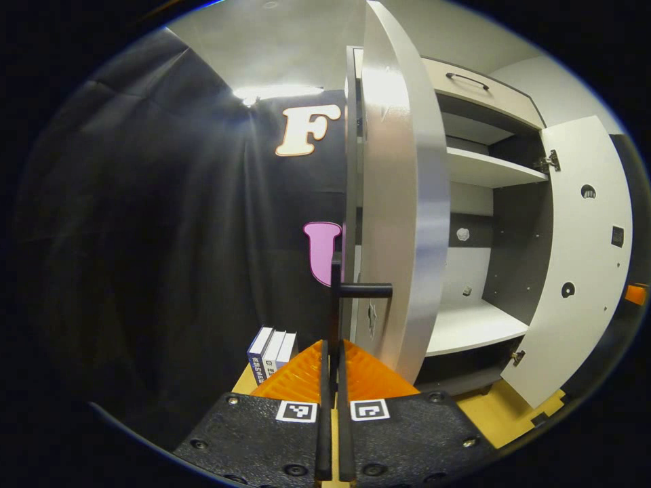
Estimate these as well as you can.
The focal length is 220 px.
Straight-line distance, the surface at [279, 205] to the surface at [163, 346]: 69.6 cm.
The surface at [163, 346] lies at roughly 51.5 cm from the camera.
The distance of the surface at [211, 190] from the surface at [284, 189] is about 24.0 cm.
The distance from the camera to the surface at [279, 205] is 61.5 cm.
